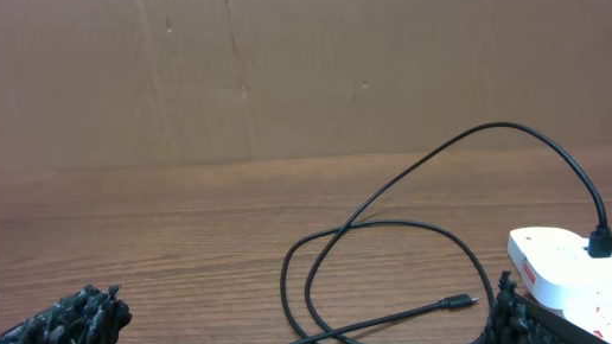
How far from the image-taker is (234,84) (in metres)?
0.61

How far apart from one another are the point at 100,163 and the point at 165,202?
0.755ft

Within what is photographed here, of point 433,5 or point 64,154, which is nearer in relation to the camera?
point 433,5

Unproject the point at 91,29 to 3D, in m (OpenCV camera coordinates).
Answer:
(-0.337, -0.225, 0.597)

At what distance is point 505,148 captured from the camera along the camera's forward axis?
592 millimetres

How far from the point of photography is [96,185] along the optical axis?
25.14 inches

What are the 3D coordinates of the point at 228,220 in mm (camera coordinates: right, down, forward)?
(-100, 62, 495)

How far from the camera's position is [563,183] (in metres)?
0.48

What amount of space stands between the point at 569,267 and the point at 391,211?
0.697ft

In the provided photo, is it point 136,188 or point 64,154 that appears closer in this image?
point 136,188

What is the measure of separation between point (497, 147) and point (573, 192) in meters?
0.15

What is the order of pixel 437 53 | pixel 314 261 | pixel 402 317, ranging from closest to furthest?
pixel 402 317, pixel 314 261, pixel 437 53

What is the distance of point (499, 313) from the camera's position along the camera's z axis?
91mm

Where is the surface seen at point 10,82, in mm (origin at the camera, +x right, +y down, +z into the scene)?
(-509, -154, 651)

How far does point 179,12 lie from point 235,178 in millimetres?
264

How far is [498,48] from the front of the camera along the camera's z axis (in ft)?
1.79

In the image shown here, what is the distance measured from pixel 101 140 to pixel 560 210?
2.311 feet

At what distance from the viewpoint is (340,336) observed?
1.019ft

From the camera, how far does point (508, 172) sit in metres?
0.53

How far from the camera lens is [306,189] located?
0.55 meters

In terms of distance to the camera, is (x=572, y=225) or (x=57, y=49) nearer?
(x=572, y=225)

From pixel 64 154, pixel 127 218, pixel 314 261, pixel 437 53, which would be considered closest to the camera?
pixel 314 261

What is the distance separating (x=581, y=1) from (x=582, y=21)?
0.03 m
